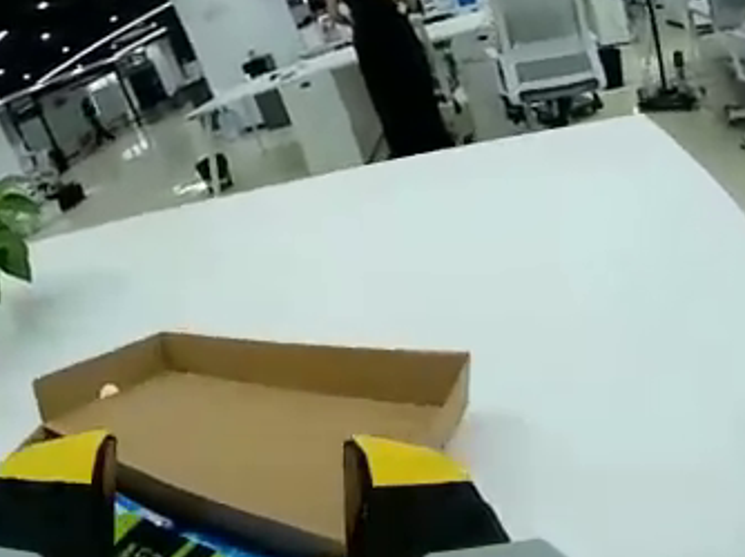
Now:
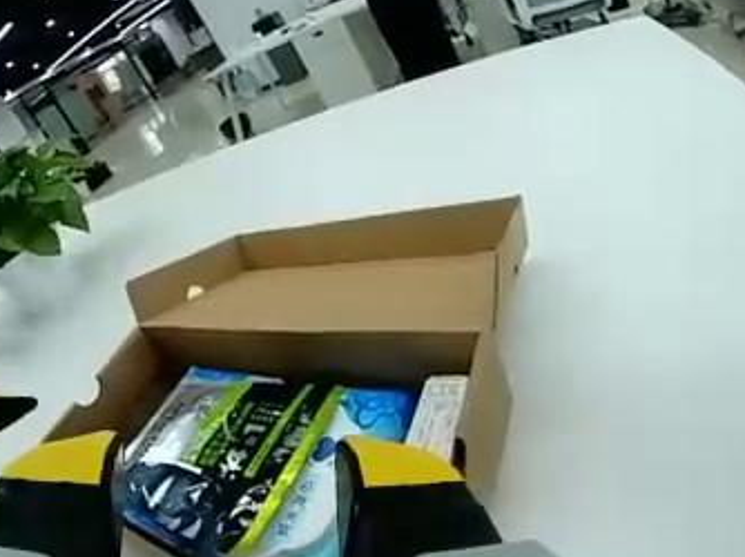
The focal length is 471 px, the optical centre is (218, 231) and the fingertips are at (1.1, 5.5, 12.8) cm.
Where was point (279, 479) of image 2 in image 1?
out of view
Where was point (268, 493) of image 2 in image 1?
out of view
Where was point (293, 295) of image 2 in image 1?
[210, 416]
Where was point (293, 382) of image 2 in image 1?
[181, 528]
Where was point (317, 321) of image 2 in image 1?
[214, 472]
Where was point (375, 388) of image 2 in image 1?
out of view
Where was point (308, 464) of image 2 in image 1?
out of view
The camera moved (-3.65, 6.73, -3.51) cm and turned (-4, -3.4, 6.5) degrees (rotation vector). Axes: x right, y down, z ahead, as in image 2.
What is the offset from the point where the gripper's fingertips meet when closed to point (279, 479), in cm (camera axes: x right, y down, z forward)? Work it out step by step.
Same point in image 1: out of view, so can't triangulate
Depth ≈ 21.9 cm
Right of the camera ≈ 3.2 cm
Down from the camera ≈ 12.9 cm
From the fingertips = (right, down, depth) − fingertips = (3.2, 12.9, 21.9) − (1.1, 5.5, 12.8) = (2.1, 7.4, 9.1) cm
Would closing now pinch that exact spot? no
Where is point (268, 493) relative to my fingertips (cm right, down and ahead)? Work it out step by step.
Same point in image 1: out of view, so can't triangulate
Depth ≈ 21.4 cm
Right of the camera ≈ 2.6 cm
Down from the camera ≈ 13.5 cm
From the fingertips = (right, down, depth) − fingertips = (2.6, 13.5, 21.4) − (1.1, 5.5, 12.8) = (1.5, 8.0, 8.6) cm
Would closing now pinch that exact spot? no
